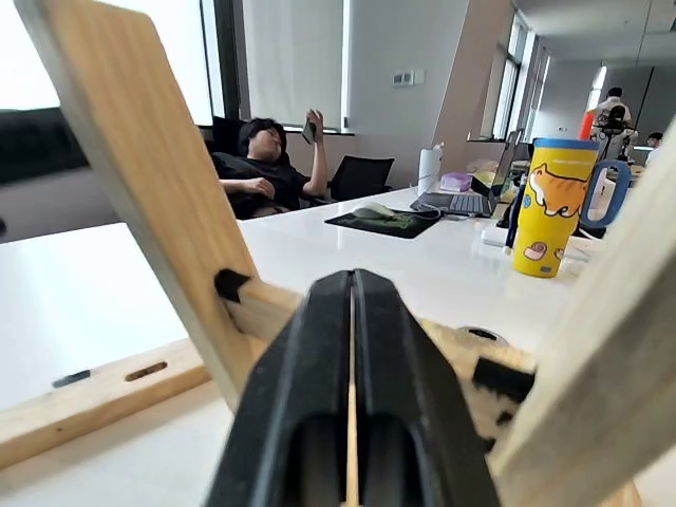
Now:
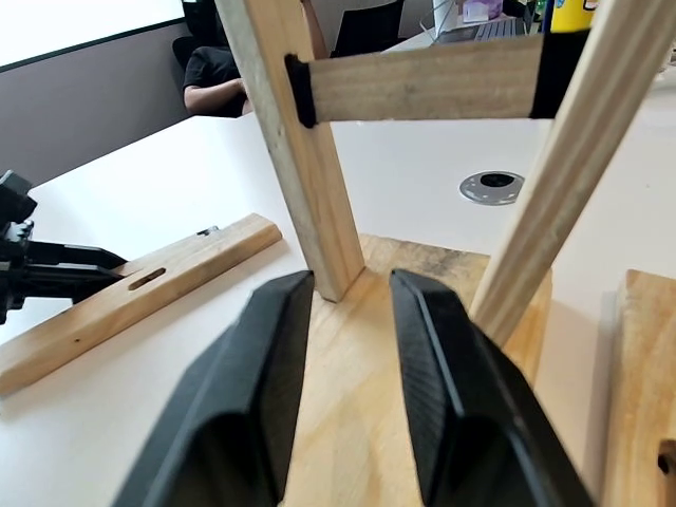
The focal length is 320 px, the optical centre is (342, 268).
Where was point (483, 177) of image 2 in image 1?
[470, 330]
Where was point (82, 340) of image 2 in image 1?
[65, 430]
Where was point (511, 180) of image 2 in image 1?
[494, 338]
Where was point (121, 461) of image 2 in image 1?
out of view
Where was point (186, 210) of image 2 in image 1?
hidden
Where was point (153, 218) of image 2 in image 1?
[155, 301]
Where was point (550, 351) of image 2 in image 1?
out of view
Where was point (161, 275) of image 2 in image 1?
[165, 369]
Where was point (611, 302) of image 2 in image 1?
hidden
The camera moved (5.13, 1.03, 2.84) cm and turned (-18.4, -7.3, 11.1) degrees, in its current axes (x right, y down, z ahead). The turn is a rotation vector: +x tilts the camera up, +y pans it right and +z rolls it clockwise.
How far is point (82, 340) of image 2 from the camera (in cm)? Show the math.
Same point in image 1: (65, 430)
Lens distortion: small
Corrected for the turn = (65, 430) rotated by (18.4, 7.3, -11.1) degrees = (174, 344)
Parallax in x = 174 - 82 = 92 px
Pixels from centre = 174 - 342 = -168 px
Depth = (focal length * move right - pixels from centre * move ahead) / parallax = (320 * 5.13 - (-168) * 2.84) / 92 = (1641.6 - (-477.12)) / 92 = 2118.72 / 92 = 23.0 cm
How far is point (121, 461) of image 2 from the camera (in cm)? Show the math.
Same point in image 1: out of view, so can't triangulate
Depth by eye ~ 16.8 cm
